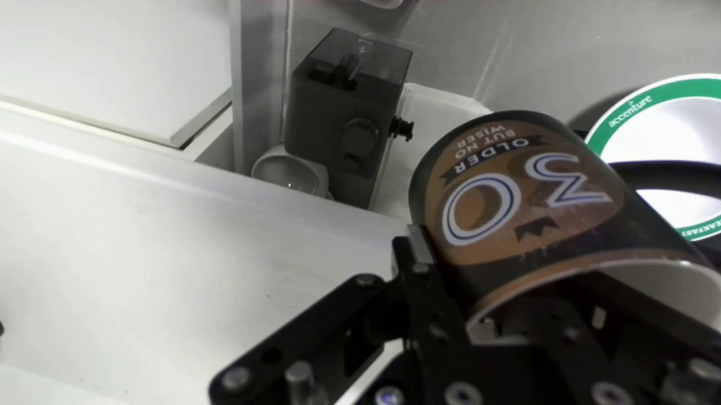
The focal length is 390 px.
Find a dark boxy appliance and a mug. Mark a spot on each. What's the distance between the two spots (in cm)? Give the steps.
Dark boxy appliance: pixel (343, 124), depth ≈ 30.6 cm
Mug: pixel (524, 192), depth ≈ 12.5 cm
Difference across the image ≈ 8.7 cm
Depth difference = 30.6 − 12.5 = 18.1 cm
Distance = √(difference across the image² + depth difference²) = √(8.7² + 18.1²) = 20.1 cm
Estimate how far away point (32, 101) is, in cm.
38.0
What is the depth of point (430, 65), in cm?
40.8
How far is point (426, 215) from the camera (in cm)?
15.3
